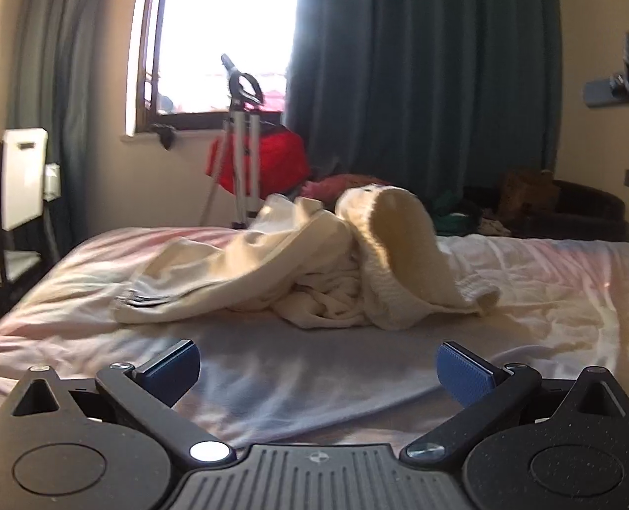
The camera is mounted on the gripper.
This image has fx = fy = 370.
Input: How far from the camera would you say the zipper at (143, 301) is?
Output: 448 millimetres
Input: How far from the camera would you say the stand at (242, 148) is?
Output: 1220 millimetres
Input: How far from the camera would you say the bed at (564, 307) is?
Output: 529 millimetres
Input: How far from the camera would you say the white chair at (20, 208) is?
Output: 1051 millimetres
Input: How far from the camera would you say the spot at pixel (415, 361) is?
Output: 399 millimetres
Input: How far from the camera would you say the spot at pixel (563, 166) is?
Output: 1764 millimetres
